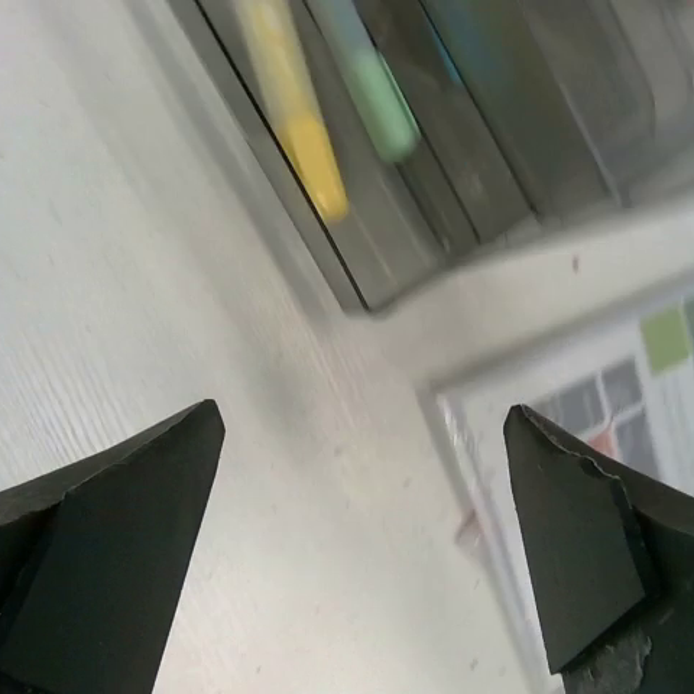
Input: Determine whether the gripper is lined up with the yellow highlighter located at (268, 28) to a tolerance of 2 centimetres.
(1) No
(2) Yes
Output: (1) No
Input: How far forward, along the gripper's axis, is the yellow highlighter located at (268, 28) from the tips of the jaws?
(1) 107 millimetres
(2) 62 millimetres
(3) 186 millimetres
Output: (3) 186 millimetres
